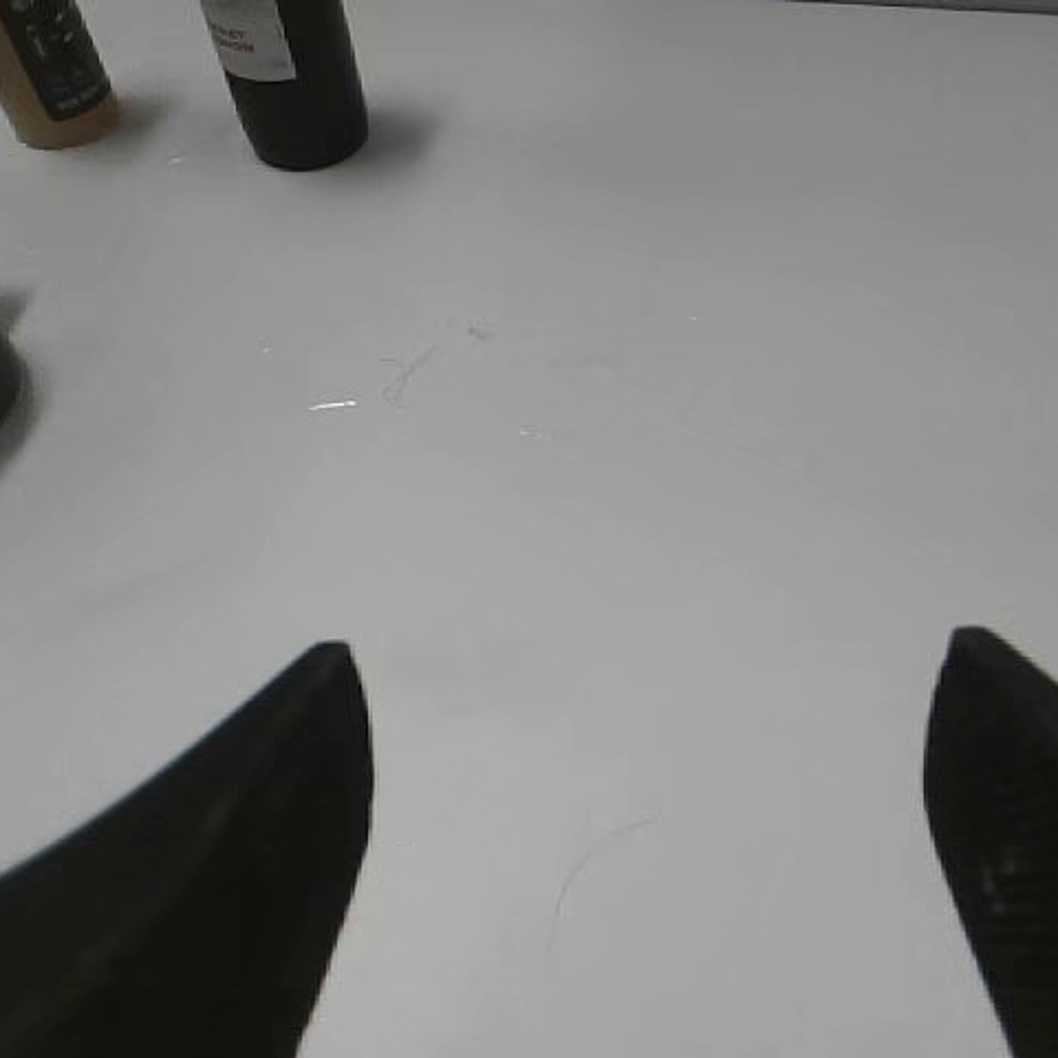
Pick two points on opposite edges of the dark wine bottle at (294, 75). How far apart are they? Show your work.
Actual size ≈ 5.7 cm
Edge pixels: (232, 91), (354, 60)
Apparent size = √((354 − 232)² + (91 − 60)²) = 126 px
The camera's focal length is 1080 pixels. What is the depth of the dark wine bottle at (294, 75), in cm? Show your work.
Depth = focal length × actual size ÷ apparent size = 1080 × 5.7 ÷ 126 = 48.9 cm
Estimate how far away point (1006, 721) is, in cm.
10.0
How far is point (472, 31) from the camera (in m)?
0.61
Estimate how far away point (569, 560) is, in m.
0.38
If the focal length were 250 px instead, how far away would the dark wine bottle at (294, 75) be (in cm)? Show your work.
Depth = focal length × actual size ÷ apparent size = 250 × 5.7 ÷ 126 = 11.3 cm
